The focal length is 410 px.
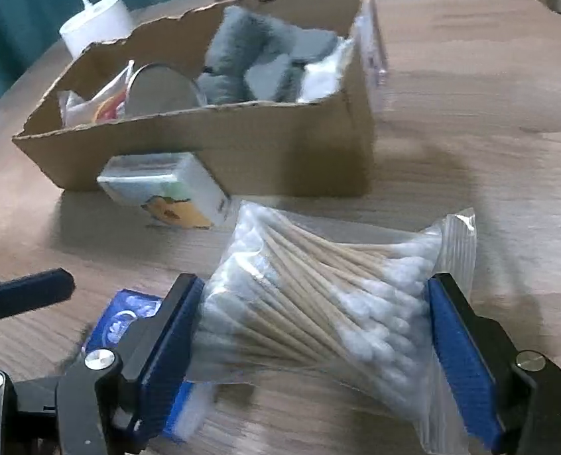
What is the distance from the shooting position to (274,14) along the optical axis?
24.7 centimetres

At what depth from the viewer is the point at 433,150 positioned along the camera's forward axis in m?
0.204

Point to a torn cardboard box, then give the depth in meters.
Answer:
(254,142), 0.188 meters

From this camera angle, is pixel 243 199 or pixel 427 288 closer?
pixel 427 288

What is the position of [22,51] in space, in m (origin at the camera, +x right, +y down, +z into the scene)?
(-0.522, -0.322, 0.636)

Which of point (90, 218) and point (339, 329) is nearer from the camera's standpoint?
point (339, 329)

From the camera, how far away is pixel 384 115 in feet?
0.768

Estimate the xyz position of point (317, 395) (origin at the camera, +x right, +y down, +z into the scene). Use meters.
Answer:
(0.013, 0.067, 0.153)

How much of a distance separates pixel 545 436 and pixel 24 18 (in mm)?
895

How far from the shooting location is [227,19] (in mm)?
232

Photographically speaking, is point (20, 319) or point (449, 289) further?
point (20, 319)

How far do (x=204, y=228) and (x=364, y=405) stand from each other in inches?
5.17

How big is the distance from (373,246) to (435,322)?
3.2 cm

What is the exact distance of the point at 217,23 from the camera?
0.873 ft

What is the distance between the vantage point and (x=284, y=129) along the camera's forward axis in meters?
0.175

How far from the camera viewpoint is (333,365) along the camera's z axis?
105 millimetres

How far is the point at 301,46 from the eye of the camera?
0.223m

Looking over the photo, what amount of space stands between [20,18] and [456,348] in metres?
0.867
